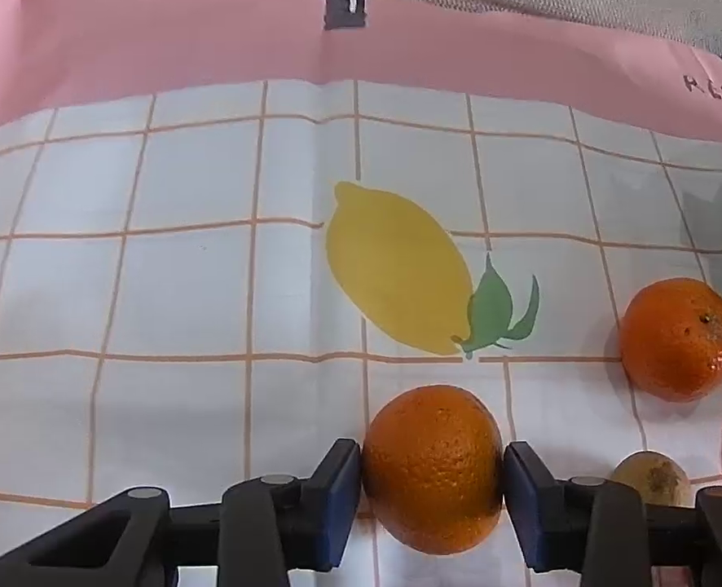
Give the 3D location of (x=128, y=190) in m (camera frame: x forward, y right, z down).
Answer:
(0.218, -0.090, -0.039)

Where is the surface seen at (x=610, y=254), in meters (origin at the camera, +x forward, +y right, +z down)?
(0.229, 0.100, -0.016)

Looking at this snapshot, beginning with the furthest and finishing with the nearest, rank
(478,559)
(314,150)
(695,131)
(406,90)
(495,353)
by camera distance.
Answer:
(695,131) > (406,90) > (314,150) > (495,353) > (478,559)

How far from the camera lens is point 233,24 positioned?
0.266 m

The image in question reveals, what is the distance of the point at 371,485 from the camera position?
0.465ft

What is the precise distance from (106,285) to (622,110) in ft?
0.806

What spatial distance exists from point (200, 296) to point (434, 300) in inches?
3.15

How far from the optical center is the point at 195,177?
221 millimetres

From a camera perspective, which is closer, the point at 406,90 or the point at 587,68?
the point at 406,90

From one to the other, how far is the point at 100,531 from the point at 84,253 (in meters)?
0.143

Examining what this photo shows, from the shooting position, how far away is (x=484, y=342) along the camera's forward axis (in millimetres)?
204

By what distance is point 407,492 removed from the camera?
134 mm

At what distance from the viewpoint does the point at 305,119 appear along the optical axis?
0.236m

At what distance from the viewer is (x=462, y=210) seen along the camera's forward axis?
0.747 feet

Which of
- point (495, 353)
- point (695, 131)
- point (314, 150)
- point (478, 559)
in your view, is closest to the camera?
point (478, 559)

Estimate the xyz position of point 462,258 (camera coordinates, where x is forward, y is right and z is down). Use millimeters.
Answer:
(218, 37, -13)

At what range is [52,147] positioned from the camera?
0.229m

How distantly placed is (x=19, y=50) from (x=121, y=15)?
6.2cm

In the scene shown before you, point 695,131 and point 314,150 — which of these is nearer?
point 314,150

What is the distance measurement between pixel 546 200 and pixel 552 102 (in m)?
0.061

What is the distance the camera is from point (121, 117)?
0.237 metres

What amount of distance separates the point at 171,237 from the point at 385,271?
0.077 metres

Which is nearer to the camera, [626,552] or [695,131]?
[626,552]
